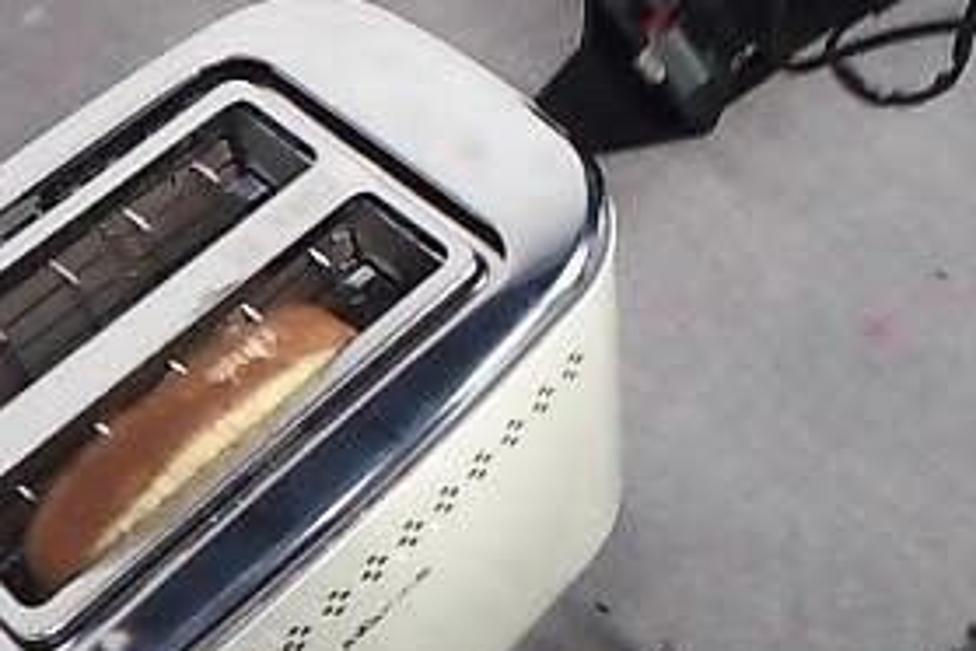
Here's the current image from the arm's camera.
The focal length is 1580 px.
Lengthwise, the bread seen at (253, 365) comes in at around 9.5 cm.
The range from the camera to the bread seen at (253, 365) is 40.8 cm.
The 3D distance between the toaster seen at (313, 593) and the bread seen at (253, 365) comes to 6.1 cm.
